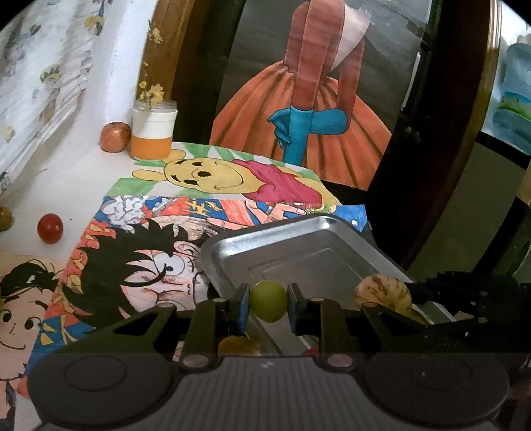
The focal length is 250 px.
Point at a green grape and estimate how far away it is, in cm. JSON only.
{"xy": [268, 297], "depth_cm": 13.9}
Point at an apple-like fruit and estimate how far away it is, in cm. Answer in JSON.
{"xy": [115, 137], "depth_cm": 36.9}
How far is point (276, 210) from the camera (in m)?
0.321
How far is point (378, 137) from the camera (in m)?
0.751
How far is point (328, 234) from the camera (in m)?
0.312
